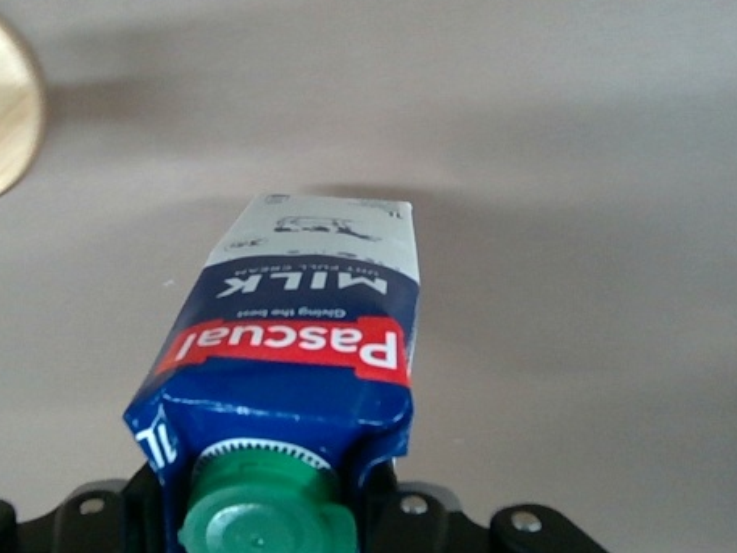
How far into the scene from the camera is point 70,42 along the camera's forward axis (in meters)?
0.34

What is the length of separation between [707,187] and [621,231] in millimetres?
53

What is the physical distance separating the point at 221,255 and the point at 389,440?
3.81 inches

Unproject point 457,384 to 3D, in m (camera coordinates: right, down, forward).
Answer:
(0.055, 0.067, 0.402)

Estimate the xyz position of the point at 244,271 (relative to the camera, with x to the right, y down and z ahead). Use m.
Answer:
(-0.038, -0.002, 0.186)

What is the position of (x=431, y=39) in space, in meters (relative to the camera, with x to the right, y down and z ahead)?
(0.035, -0.134, 0.350)

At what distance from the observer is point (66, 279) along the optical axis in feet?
1.24

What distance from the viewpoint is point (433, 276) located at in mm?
385

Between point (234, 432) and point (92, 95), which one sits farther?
point (92, 95)

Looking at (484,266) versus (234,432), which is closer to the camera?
(234,432)

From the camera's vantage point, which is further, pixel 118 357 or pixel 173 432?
pixel 118 357

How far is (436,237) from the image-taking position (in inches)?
14.91

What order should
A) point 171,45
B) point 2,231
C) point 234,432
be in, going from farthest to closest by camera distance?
point 2,231, point 171,45, point 234,432

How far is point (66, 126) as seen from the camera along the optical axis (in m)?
0.35

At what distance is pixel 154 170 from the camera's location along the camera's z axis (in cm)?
36.3

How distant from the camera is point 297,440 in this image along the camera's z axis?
0.416ft

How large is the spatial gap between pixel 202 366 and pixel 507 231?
27.7 cm

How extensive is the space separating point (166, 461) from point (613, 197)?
0.32 m

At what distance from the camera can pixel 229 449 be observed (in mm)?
128

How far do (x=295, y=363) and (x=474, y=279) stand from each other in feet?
0.86

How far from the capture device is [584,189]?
37.4 cm

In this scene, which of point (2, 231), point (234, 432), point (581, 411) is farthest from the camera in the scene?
point (581, 411)

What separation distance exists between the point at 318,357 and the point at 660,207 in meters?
0.31
